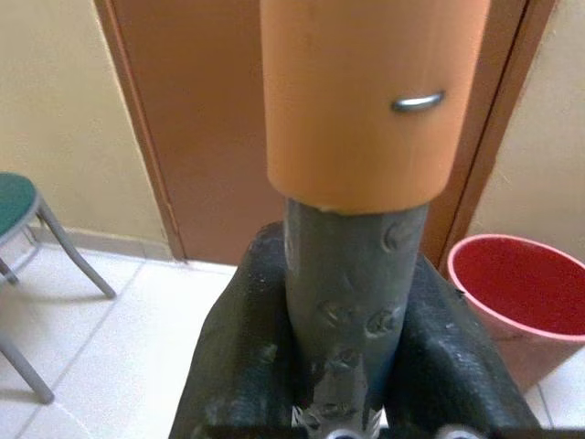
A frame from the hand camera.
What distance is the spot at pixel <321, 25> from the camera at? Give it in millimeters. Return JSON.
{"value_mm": 47}

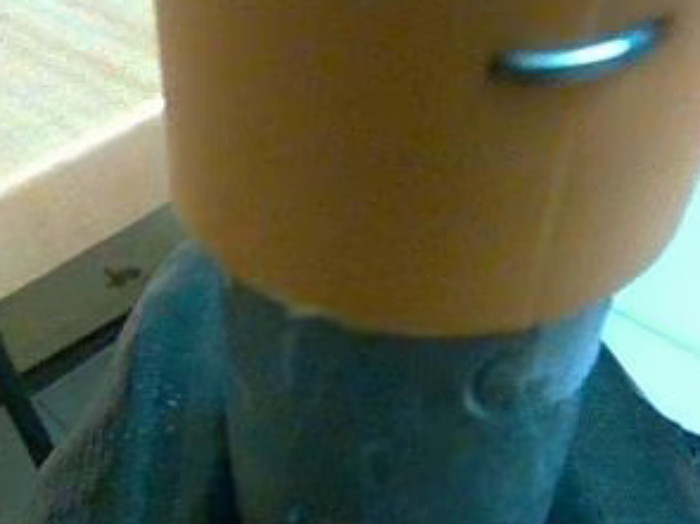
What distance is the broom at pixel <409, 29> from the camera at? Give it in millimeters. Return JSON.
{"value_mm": 49}

